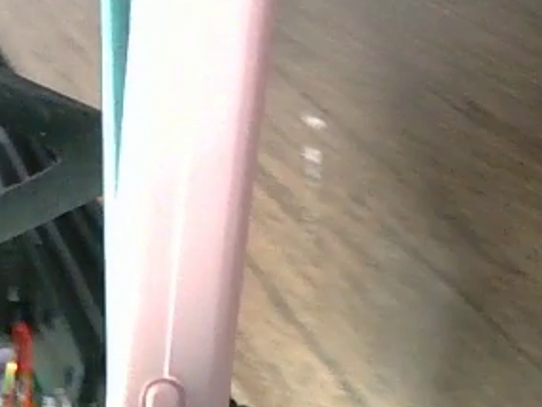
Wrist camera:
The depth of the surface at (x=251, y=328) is 21.4 cm.
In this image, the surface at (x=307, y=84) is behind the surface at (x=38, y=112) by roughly 4.1 cm.
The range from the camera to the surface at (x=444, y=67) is 15.4 cm.
